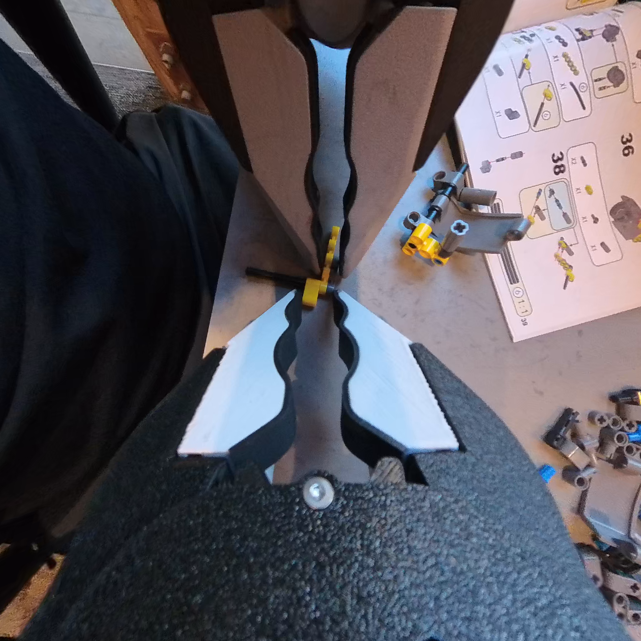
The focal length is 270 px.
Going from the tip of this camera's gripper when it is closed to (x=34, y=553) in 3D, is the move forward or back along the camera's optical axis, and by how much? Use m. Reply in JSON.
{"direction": "forward", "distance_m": 0.131}

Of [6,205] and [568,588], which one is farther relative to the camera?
[6,205]

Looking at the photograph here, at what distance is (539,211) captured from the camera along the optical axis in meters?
0.157

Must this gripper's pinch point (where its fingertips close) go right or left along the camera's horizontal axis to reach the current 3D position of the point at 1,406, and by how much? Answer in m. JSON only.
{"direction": "left", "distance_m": 0.146}

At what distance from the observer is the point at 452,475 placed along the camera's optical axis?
0.192ft

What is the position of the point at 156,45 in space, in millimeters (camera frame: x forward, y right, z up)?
(701, -427, 717)

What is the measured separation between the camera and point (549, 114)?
152 mm

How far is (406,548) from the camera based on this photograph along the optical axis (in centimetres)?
4.5

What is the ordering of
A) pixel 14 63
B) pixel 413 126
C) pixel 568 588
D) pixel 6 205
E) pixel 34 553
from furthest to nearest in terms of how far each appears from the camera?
pixel 34 553, pixel 14 63, pixel 6 205, pixel 413 126, pixel 568 588

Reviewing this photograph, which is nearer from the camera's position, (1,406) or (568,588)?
(568,588)

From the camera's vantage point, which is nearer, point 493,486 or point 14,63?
point 493,486

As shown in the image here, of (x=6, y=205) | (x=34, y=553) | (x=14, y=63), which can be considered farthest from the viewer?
(x=34, y=553)

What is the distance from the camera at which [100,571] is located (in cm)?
4.5

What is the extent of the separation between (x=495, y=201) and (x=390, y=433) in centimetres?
15.4

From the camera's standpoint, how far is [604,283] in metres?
0.157

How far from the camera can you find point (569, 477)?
0.146 meters

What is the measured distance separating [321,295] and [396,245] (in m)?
0.053

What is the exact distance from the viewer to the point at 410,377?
83 millimetres

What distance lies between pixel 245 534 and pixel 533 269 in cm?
18.9

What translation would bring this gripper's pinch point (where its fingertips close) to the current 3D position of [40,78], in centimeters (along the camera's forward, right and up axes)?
(0.7, -16.6, 13.0)

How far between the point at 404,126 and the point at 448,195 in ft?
0.234

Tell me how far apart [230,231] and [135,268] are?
2.90 inches

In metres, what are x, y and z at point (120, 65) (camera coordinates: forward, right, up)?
(0.892, -0.664, 0.845)

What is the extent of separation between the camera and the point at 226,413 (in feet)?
0.234

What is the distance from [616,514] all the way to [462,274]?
0.151m

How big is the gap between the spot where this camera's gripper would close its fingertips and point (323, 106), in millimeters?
116

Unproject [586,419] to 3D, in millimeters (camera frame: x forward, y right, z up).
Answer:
(152, 150, -56)
